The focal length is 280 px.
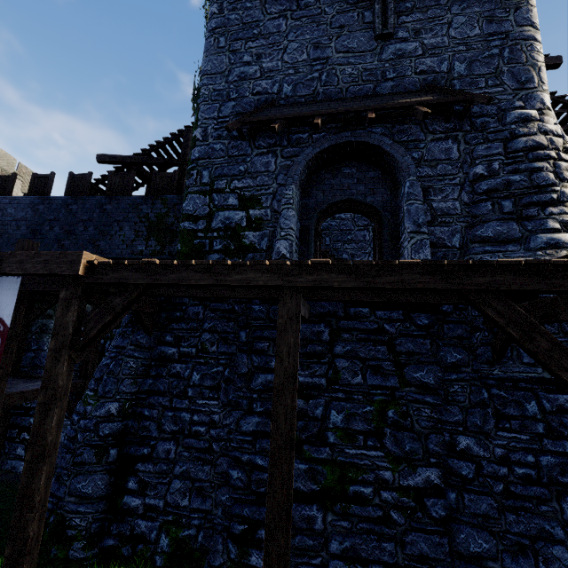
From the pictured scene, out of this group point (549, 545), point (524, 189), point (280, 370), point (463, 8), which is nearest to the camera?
point (280, 370)

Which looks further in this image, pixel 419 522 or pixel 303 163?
pixel 303 163

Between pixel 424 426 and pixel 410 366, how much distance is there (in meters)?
1.13

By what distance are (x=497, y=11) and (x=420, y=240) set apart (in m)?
6.99

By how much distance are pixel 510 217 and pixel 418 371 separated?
408cm

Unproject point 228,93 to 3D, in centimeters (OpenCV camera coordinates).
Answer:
(-175, -602, 898)

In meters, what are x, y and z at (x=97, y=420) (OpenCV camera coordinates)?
(-4.10, 2.99, 6.23)

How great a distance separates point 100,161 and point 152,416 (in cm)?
1215

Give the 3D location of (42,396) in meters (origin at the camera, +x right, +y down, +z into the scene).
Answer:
(-4.03, 1.87, 4.73)

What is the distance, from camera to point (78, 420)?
6352mm

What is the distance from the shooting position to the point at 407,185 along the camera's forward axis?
7.10 metres

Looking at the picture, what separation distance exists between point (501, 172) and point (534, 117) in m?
1.70

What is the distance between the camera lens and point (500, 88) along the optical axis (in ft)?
23.9

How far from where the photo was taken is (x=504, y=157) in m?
6.75

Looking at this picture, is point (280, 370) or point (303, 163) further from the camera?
point (303, 163)

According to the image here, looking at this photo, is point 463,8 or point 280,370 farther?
point 463,8

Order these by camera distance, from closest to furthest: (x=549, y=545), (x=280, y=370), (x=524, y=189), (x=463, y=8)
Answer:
(x=280, y=370)
(x=549, y=545)
(x=524, y=189)
(x=463, y=8)

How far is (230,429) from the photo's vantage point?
610 cm

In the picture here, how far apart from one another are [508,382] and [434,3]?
1033cm

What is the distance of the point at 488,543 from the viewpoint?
15.4 ft

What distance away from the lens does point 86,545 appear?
5.60m

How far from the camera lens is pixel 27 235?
37.4ft

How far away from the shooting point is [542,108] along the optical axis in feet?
22.9
